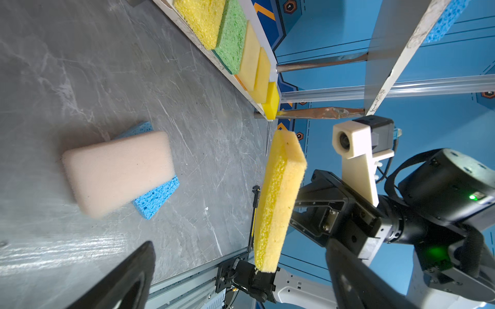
Next: the green sponge at pixel x=229, y=43 or the pale tan sponge at pixel x=116, y=170, which is closer to the camera? -> the pale tan sponge
Edge to edge, how wide is the pale tan sponge at pixel x=116, y=170? -> roughly 72 millimeters
Can you tell me which is farther away, the blue sponge at pixel x=148, y=203 or the pale yellow sponge at pixel x=286, y=165? -> the blue sponge
Using depth, how far is the blue sponge at pixel x=148, y=203 from the green sponge at pixel x=229, y=43? -> roughly 283 millimeters
